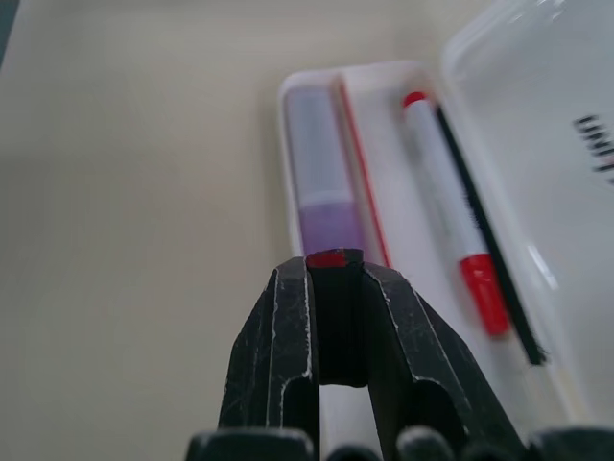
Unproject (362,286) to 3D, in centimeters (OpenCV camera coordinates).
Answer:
(1.3, 1.3, 8.4)

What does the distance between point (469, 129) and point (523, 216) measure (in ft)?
0.170

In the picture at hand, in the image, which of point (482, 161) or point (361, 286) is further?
point (482, 161)

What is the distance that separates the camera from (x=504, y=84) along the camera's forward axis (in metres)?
0.178

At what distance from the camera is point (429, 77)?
0.213 metres

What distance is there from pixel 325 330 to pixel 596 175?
129mm

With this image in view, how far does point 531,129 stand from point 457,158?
0.033m

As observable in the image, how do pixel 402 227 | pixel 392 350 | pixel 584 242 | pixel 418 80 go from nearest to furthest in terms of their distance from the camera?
pixel 392 350 < pixel 584 242 < pixel 402 227 < pixel 418 80

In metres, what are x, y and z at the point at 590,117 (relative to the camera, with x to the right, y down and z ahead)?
(0.112, -0.044, 0.148)

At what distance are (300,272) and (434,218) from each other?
0.114 metres

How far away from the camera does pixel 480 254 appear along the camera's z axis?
0.519 ft

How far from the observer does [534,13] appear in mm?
173

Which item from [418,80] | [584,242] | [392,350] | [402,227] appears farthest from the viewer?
[418,80]

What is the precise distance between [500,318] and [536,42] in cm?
12.5

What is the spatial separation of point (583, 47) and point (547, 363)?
0.128 meters

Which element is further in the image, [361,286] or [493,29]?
[493,29]

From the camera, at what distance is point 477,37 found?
19.1cm

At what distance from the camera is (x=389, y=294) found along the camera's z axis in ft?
0.240

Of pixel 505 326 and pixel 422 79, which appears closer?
pixel 505 326

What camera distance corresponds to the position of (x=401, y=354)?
0.061 meters

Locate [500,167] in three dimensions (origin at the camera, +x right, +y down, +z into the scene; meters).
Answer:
(0.089, -0.028, 0.172)

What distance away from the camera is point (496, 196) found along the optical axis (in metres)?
0.168

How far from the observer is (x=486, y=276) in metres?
0.154
